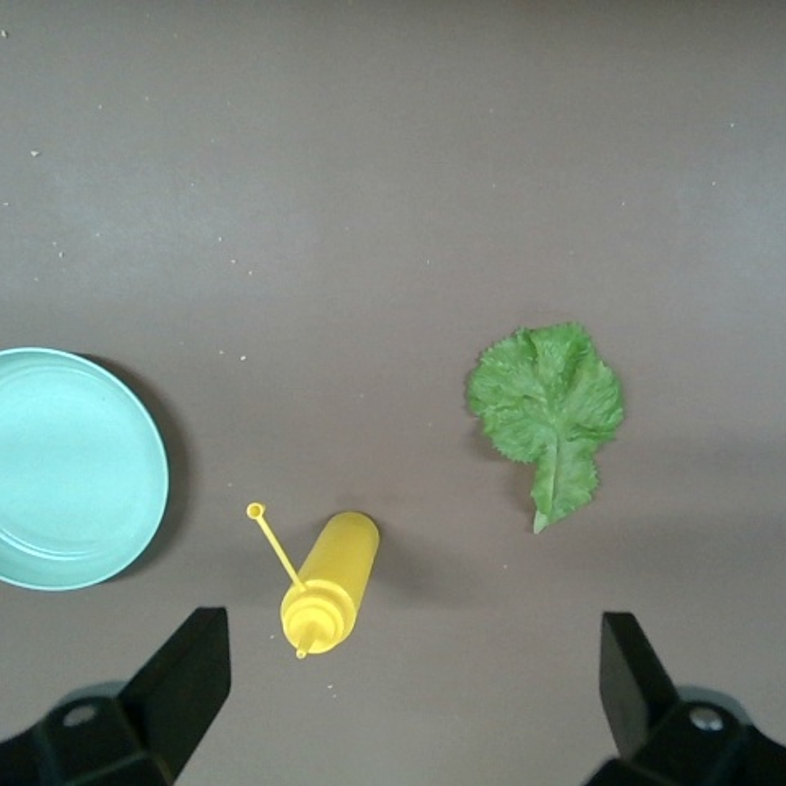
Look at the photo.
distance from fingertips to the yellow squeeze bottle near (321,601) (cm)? 24.2
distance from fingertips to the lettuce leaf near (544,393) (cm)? 35.9
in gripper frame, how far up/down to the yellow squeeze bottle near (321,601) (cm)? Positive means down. 9.1
